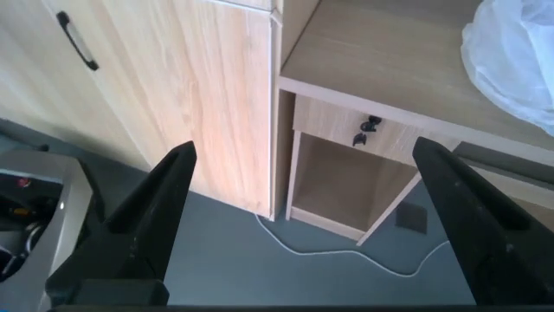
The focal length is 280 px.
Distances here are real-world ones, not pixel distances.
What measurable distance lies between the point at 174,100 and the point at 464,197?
585 mm

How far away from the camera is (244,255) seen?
97.1cm

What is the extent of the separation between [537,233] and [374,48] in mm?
492

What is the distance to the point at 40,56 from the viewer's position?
2.047 ft

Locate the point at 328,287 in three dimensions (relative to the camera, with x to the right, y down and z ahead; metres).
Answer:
(0.170, 0.411, 0.936)

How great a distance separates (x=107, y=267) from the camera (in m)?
0.070

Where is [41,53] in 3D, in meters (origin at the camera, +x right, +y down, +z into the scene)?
(-0.520, -0.242, 0.614)

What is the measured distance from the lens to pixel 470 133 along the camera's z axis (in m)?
0.419

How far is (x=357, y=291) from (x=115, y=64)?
93.6 centimetres

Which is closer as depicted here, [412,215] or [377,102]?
[377,102]

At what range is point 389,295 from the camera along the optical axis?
3.064 feet

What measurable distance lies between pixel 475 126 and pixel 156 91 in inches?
22.69

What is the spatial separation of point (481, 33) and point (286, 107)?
0.332 metres

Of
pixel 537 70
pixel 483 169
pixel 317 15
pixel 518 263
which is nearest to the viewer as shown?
pixel 518 263

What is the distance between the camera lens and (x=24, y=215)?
2.539 feet

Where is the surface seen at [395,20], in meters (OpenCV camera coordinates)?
(0.234, -0.283, 0.556)

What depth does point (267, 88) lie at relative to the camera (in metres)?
0.477

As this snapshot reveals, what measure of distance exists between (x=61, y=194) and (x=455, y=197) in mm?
972

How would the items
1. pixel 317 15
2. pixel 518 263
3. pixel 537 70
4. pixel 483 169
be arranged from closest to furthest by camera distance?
pixel 518 263
pixel 537 70
pixel 483 169
pixel 317 15

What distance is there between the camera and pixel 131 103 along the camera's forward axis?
652 millimetres

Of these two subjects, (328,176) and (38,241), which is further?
(328,176)

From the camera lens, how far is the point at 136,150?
86.2 cm

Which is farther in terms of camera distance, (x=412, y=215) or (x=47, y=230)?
(x=412, y=215)
